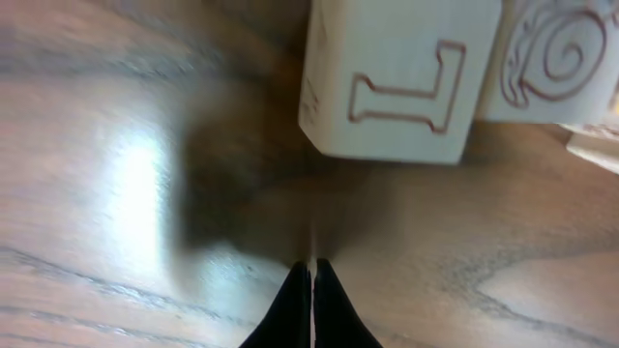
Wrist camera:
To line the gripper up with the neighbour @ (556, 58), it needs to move 47 mm to the right.
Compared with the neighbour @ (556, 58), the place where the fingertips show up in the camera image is lower.
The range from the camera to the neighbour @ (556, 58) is 59 mm.
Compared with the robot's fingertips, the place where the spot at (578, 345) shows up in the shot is lower.
